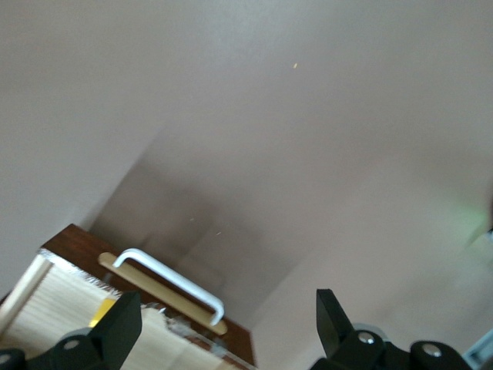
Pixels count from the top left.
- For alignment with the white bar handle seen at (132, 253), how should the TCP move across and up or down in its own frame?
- Left by 13.8 cm and down by 5.4 cm.
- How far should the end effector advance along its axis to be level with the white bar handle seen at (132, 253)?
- 22.0 cm.
